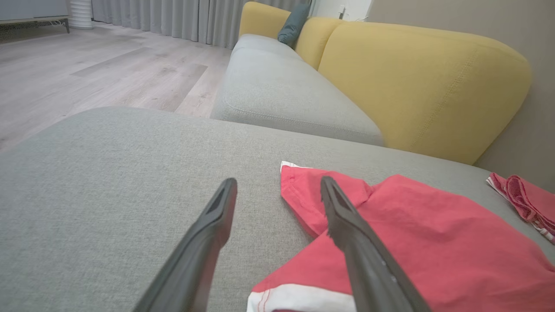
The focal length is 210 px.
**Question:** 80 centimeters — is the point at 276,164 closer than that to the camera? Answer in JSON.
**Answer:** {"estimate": true}

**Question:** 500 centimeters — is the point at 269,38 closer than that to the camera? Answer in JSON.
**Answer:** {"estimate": true}

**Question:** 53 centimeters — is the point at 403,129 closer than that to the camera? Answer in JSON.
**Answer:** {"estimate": false}

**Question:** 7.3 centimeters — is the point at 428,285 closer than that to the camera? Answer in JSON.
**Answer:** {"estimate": false}

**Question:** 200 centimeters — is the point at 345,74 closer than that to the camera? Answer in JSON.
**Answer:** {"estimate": true}

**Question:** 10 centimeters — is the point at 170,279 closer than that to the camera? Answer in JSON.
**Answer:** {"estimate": true}

